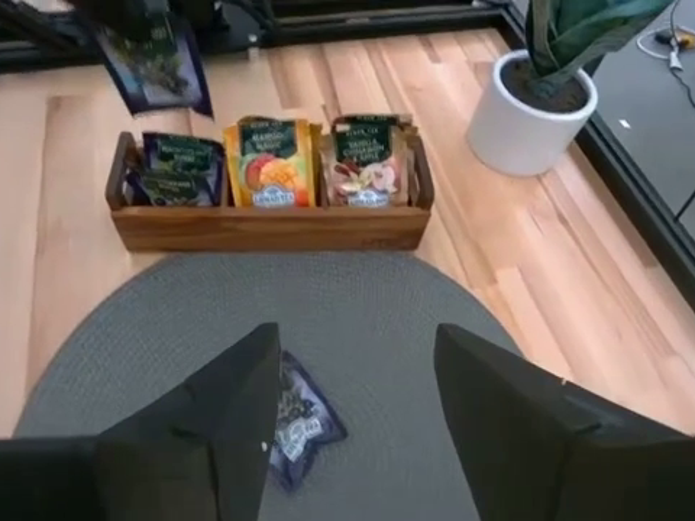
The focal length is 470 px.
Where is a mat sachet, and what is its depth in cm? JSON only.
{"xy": [154, 64], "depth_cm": 27.4}
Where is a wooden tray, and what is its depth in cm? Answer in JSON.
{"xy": [222, 229], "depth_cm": 36.9}
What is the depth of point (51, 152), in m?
0.436
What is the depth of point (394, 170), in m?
0.365
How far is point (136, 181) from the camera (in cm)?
34.9
